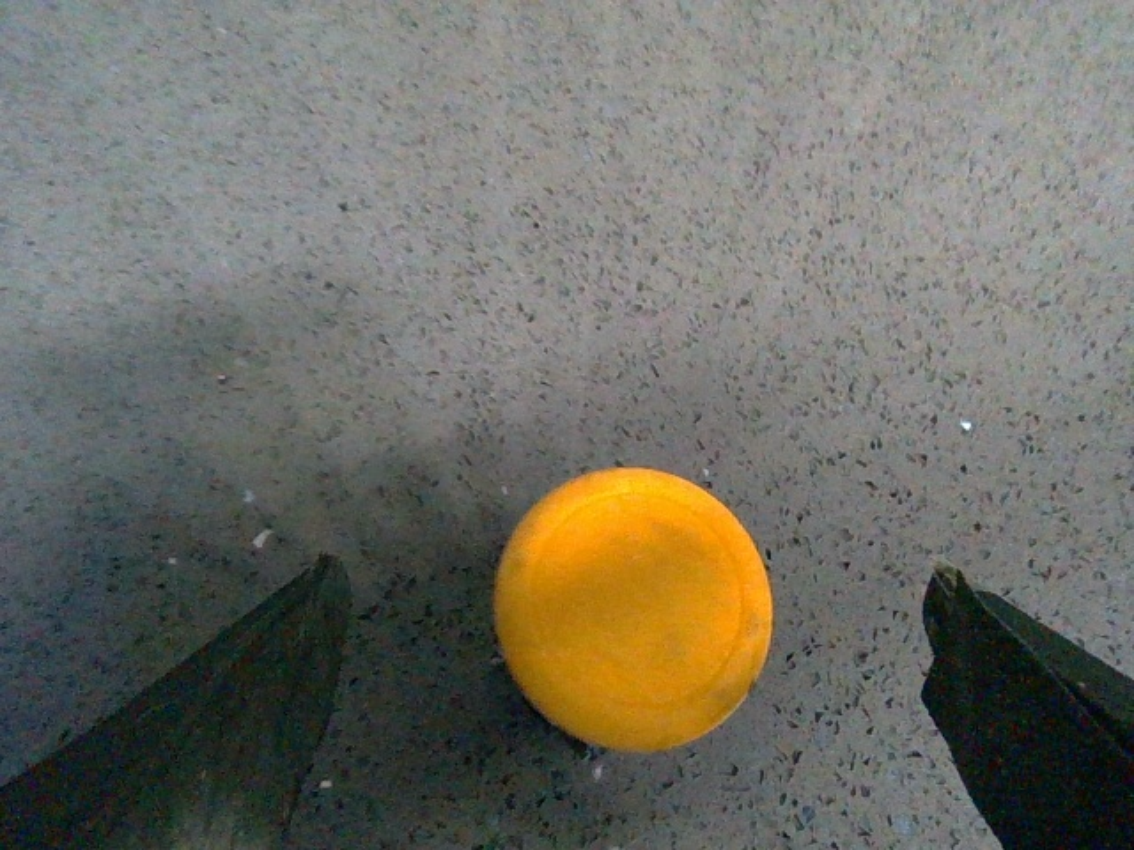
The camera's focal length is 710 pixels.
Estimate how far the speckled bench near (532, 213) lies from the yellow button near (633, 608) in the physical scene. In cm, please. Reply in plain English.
approx 15.1 centimetres
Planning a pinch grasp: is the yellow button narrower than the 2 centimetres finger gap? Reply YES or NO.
NO
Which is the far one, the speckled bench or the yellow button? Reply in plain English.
Probably the speckled bench.
